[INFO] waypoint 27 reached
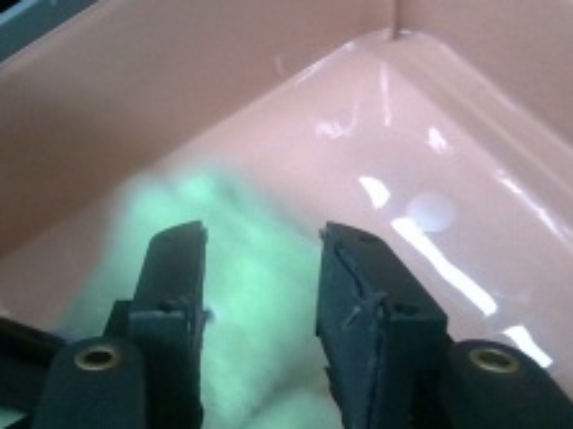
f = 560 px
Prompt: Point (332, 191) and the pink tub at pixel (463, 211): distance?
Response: 46 millimeters

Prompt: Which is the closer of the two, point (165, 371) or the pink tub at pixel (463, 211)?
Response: point (165, 371)

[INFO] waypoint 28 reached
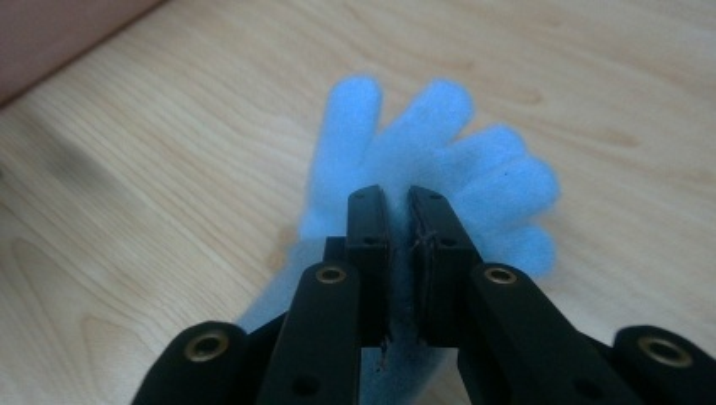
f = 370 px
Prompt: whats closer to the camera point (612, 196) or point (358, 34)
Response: point (612, 196)

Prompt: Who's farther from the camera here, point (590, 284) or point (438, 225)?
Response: point (590, 284)

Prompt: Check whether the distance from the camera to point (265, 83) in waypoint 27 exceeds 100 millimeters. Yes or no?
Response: yes

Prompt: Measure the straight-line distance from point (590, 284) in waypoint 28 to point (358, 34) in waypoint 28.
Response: 186 millimeters

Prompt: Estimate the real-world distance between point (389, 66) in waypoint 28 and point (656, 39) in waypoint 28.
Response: 160 millimeters

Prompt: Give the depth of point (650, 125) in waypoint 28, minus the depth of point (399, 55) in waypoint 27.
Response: -52 millimeters

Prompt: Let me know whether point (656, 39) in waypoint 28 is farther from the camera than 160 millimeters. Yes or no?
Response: yes

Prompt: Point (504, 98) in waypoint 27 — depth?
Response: 221 millimeters

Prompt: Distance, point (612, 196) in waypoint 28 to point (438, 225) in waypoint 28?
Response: 131 millimeters

